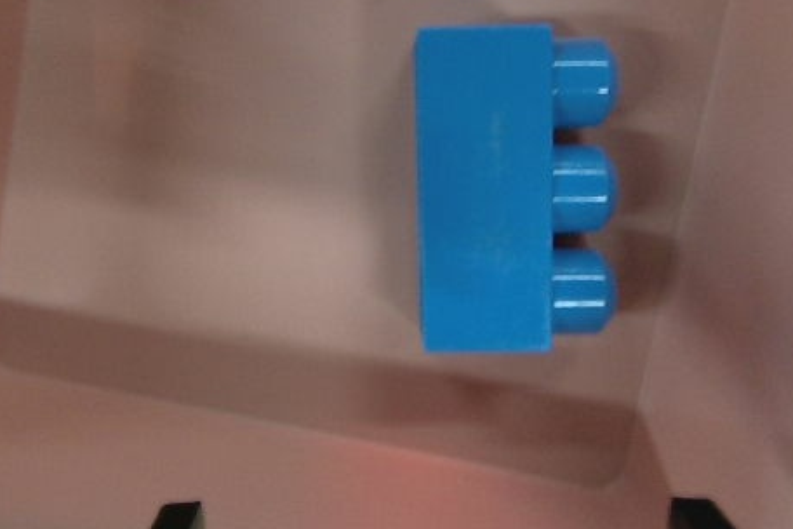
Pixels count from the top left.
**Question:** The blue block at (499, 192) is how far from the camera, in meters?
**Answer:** 0.238 meters.

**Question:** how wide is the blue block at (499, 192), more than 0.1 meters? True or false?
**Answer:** False.

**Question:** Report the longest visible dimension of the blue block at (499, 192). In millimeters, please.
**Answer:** 96 millimeters.

